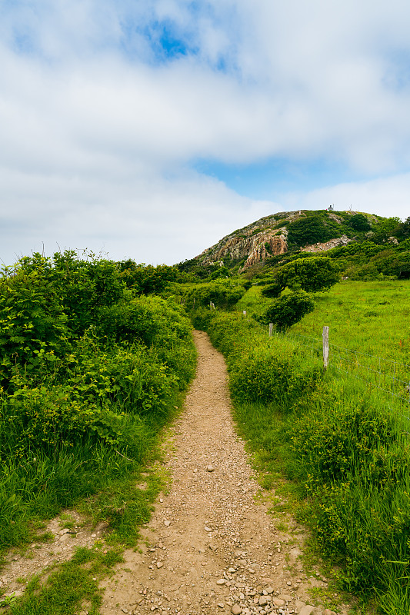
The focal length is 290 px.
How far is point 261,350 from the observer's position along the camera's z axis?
36.4 feet

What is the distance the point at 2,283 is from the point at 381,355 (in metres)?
13.7

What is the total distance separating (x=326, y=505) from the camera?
14.5 feet

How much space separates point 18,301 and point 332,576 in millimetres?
7442

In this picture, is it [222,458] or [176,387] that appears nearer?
[222,458]

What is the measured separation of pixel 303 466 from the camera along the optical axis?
5.46 meters

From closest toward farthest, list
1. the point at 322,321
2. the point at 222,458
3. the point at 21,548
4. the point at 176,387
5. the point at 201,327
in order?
the point at 21,548 → the point at 222,458 → the point at 176,387 → the point at 322,321 → the point at 201,327

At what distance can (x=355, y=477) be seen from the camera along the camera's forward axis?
4.64 meters

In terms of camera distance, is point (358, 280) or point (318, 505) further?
point (358, 280)

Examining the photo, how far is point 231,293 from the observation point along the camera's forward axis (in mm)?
29828

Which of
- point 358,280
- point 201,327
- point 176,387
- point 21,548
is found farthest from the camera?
point 358,280

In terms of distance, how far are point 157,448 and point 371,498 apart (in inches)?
172

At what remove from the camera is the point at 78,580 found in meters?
3.53

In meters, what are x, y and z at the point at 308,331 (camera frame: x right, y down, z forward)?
(6.60, 1.55, 18.75)

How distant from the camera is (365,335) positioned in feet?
53.1

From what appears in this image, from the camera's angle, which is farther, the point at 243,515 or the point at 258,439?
the point at 258,439

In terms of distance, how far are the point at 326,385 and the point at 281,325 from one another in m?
10.6

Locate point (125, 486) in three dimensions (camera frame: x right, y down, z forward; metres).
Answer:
(-1.42, 3.21, 5.26)

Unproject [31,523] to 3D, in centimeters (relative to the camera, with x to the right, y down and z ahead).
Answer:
(-253, 316, 428)

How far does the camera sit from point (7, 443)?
5180mm

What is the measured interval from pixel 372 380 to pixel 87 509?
745 centimetres

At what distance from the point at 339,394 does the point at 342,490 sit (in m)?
2.63

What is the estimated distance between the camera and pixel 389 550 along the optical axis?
11.4 feet
